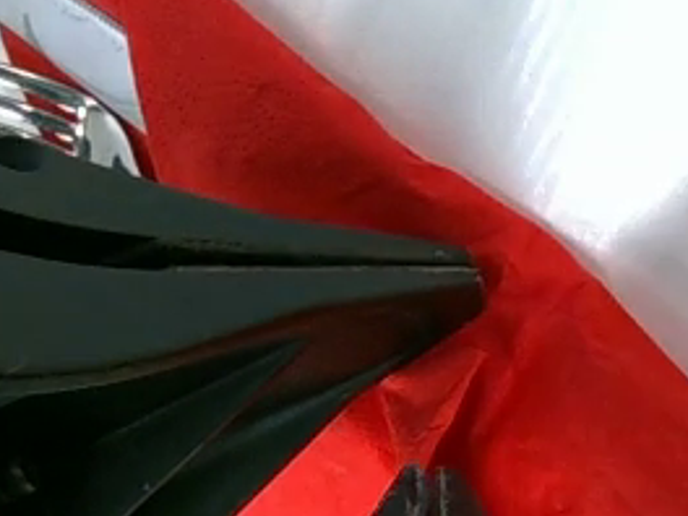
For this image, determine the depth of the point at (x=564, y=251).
About 7.0 in.
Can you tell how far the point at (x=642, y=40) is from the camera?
Roughly 6.3 in.
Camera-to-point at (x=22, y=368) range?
Its depth is about 4.5 in.
